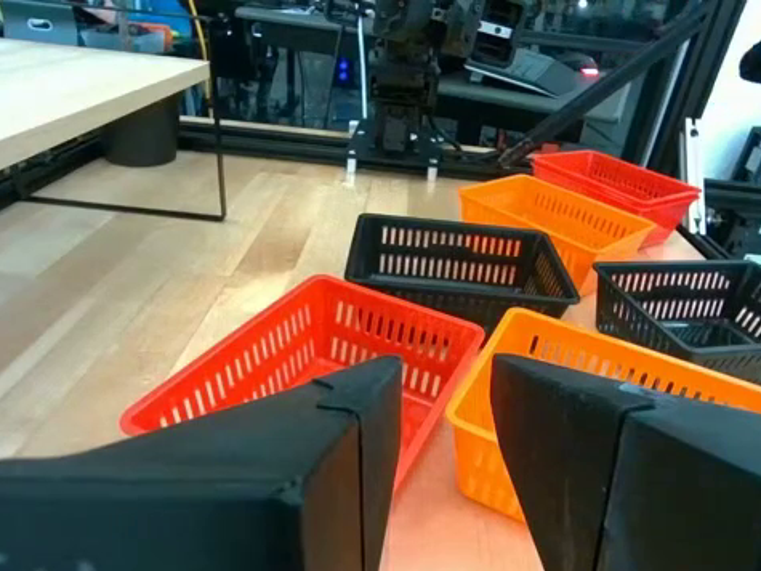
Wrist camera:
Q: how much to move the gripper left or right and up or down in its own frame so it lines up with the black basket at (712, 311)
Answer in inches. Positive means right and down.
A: 10.4, 4.5
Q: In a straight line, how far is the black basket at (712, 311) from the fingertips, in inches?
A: 17.1
